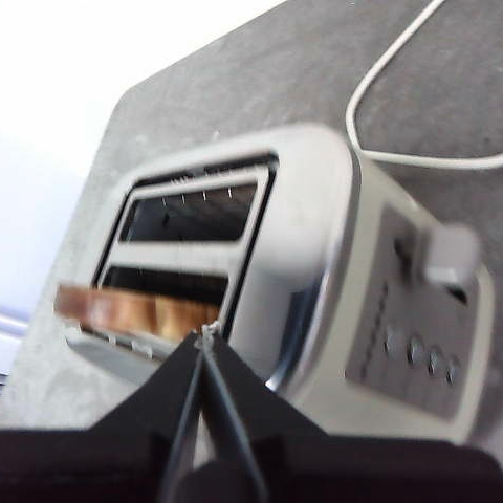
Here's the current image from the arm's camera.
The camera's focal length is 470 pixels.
### Could you tell me how far to the left or right the button near (416, 348) is from the fingers?
10.0 cm right

### Estimate how much forward motion is left before the fingertips draw level with the button near (416, 348).
about 8.3 cm

### how about the button near (416, 348), up or down from the gripper axis in the gripper cam?
down

### Sideways adjustment for the toaster near (355, 299)?
6.2 cm right

### How much farther forward along the gripper's pointing direction is the toaster near (355, 299) than the fingertips?
about 6.7 cm

